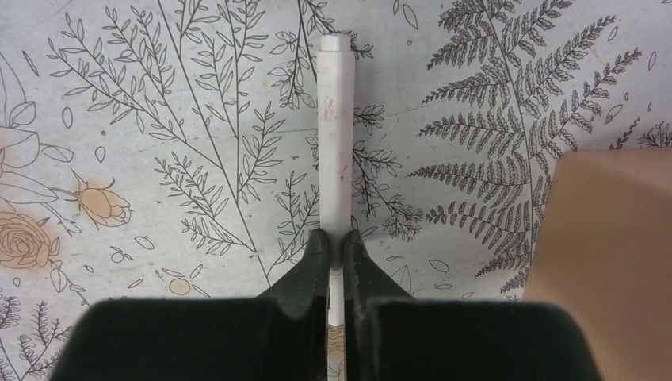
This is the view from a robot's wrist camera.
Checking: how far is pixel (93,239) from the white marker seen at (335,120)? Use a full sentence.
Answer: The vector from pixel (93,239) to the white marker seen at (335,120) has a length of 4.4 in.
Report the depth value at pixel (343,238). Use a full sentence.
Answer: Judging by eye, pixel (343,238) is 5.3 in from the camera.
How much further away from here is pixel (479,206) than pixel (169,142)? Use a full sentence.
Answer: Relative to pixel (169,142), pixel (479,206) is further back by 1.1 in.
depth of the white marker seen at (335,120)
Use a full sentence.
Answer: The camera sees the white marker seen at (335,120) at a depth of 4.7 in.
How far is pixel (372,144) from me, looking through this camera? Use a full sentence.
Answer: In this image, the depth of pixel (372,144) is roughly 5.4 in.
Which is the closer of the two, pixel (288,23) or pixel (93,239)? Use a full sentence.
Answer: Measured from the camera, the closer of pixel (288,23) and pixel (93,239) is pixel (288,23).
